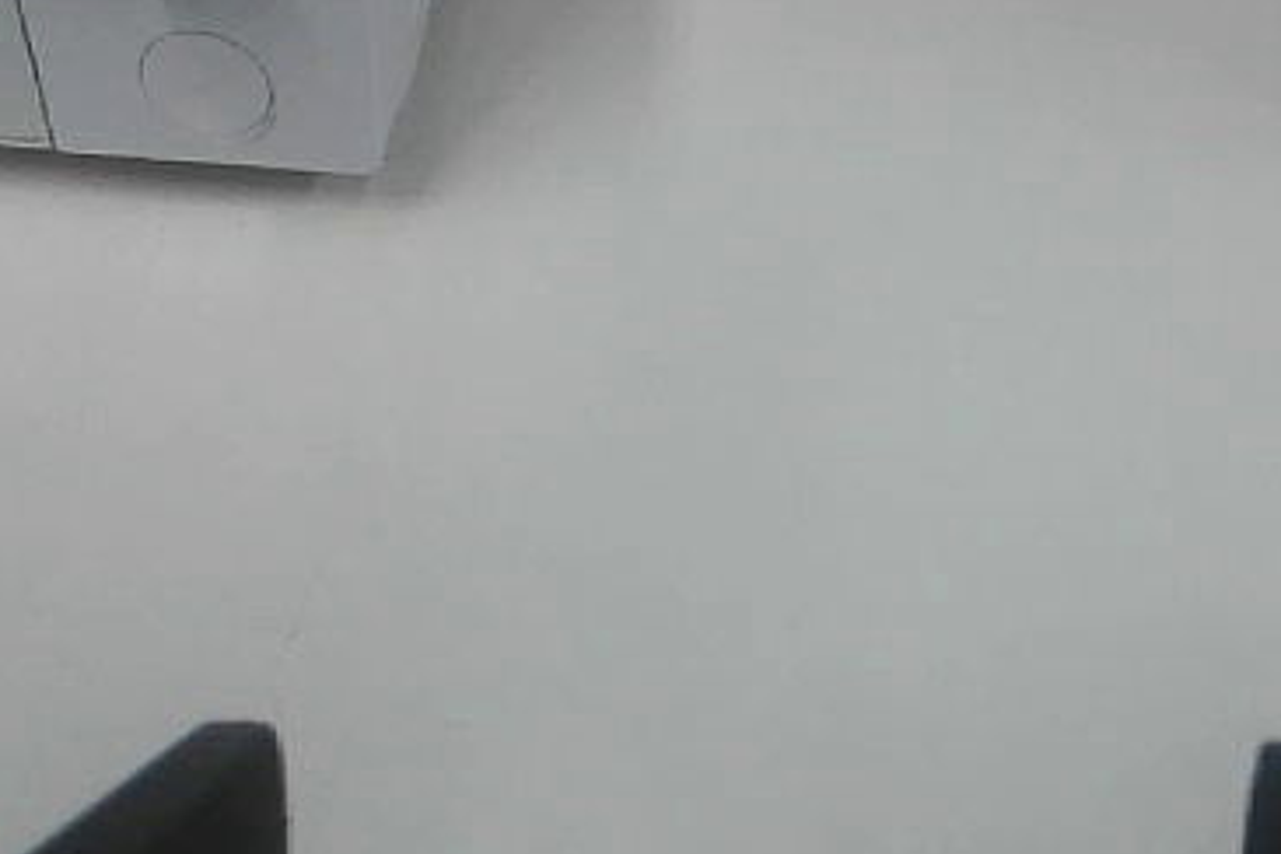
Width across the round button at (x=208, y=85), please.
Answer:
1.3 inches
